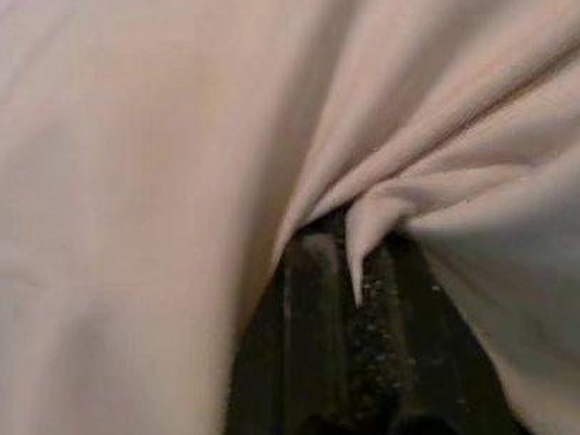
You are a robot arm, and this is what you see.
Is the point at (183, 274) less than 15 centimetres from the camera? yes
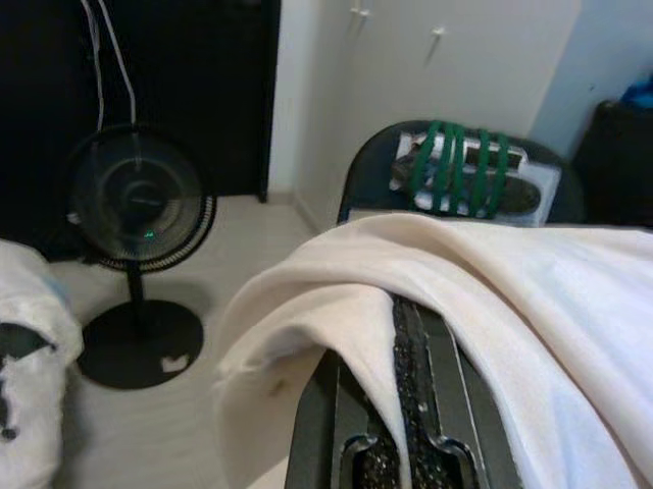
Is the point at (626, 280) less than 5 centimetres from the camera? no
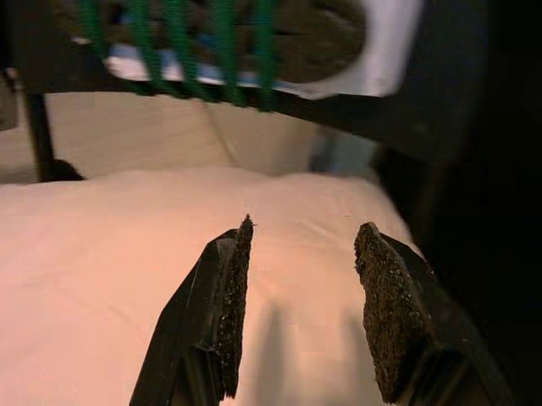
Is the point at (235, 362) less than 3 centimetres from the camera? no
